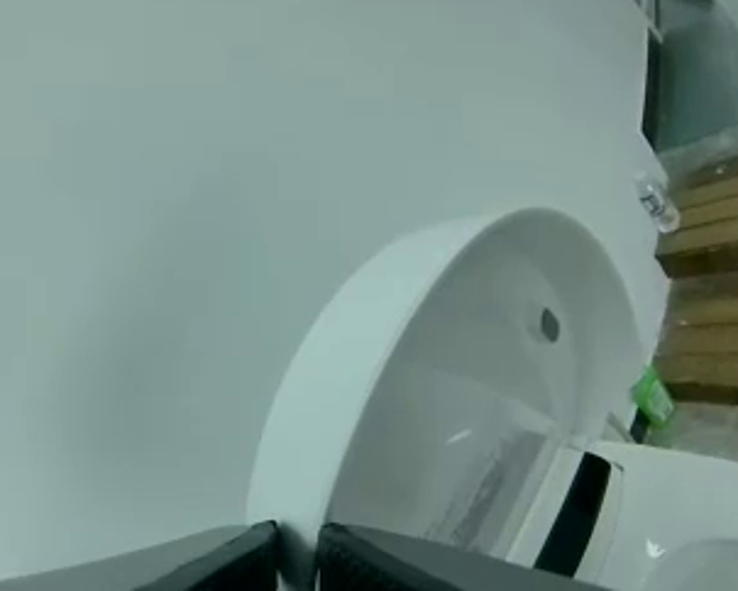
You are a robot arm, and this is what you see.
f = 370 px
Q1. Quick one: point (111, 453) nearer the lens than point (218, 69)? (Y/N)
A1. Y

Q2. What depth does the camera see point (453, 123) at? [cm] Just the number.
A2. 69.8

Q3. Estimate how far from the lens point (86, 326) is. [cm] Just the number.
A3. 39.5

